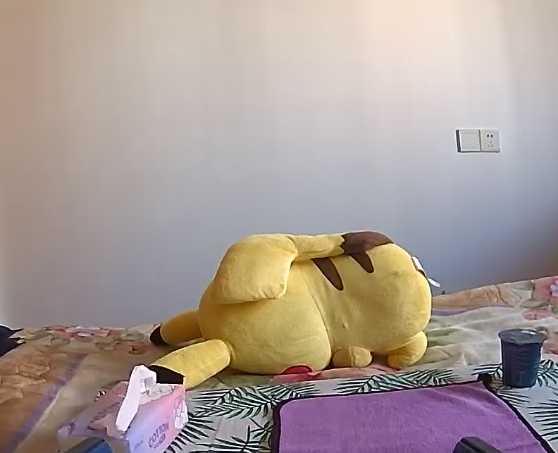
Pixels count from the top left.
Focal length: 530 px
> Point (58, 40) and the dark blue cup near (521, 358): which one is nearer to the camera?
dark blue cup near (521, 358)
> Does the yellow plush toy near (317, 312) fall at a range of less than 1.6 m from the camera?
yes
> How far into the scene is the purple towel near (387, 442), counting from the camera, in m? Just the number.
0.503
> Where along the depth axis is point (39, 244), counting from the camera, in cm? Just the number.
185.5
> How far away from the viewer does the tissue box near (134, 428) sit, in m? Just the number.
0.469
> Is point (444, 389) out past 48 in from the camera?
no
